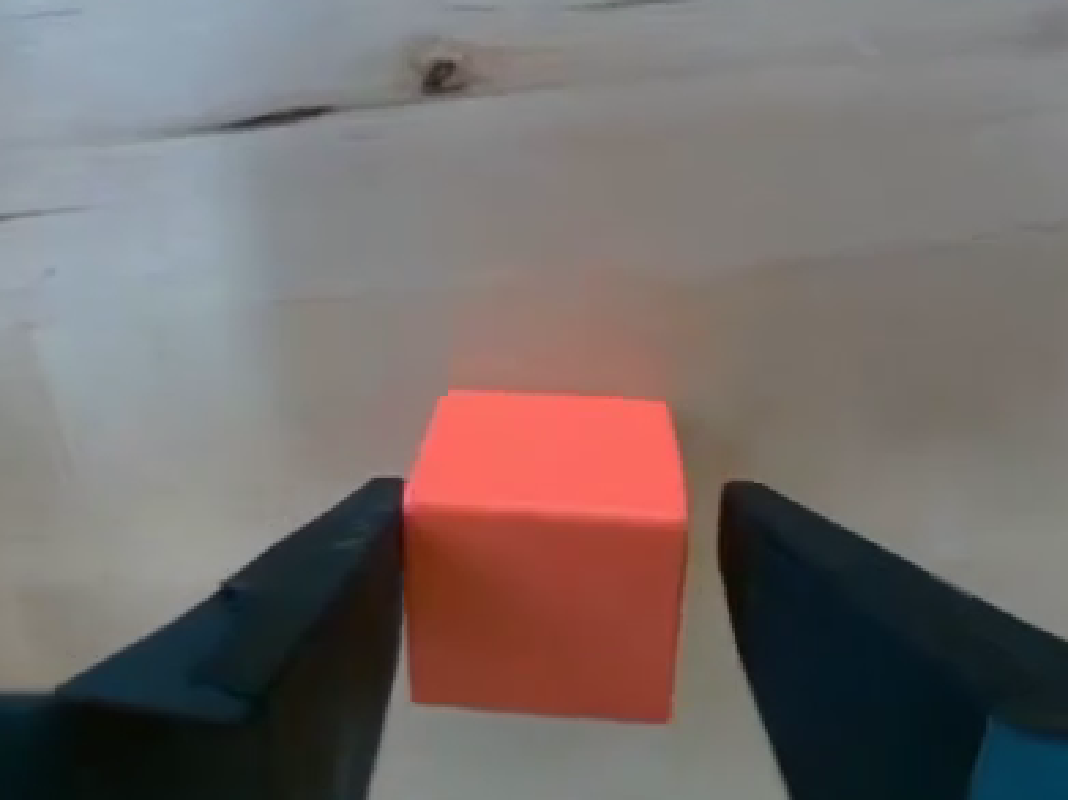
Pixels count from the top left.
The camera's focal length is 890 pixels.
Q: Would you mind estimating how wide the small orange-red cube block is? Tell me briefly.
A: roughly 30 mm
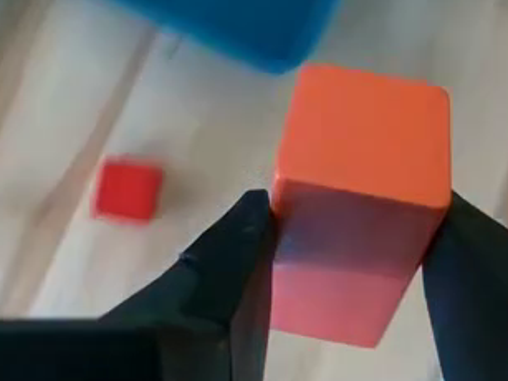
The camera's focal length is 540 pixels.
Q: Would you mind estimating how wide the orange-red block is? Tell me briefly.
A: roughly 29 mm
